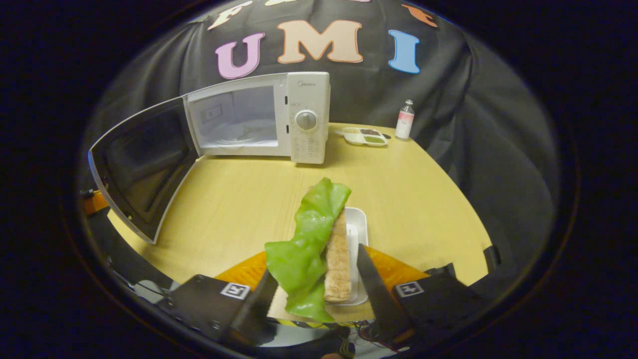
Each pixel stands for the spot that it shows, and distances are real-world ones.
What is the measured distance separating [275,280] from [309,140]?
304 millimetres

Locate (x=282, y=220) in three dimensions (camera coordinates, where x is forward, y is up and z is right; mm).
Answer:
(258, -71, -64)

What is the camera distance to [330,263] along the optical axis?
109 millimetres

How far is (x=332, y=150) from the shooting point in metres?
0.459

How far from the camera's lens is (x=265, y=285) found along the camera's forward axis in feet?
0.253

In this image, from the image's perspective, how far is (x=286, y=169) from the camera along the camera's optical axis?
37.6cm

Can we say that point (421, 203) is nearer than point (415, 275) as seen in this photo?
No

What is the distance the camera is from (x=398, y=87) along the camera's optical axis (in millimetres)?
521

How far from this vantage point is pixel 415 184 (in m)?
0.345

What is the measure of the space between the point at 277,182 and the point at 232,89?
26.6cm

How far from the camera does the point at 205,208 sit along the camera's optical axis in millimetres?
262

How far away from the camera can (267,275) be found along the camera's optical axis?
86 millimetres

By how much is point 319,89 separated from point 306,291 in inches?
12.93

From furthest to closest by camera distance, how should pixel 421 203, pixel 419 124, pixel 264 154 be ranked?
pixel 419 124
pixel 264 154
pixel 421 203

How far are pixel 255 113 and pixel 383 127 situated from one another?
580mm

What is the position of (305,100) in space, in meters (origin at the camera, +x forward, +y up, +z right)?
(0.270, 0.180, -0.028)

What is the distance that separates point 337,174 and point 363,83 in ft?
1.630

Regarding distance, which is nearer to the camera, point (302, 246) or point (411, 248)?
point (302, 246)

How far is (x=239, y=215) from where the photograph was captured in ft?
0.848

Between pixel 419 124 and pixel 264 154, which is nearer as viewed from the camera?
pixel 264 154

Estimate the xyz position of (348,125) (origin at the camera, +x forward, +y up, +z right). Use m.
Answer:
(0.642, 0.278, 0.120)

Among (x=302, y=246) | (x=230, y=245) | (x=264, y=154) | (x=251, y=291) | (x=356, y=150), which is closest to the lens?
(x=251, y=291)

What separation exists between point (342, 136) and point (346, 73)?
324mm
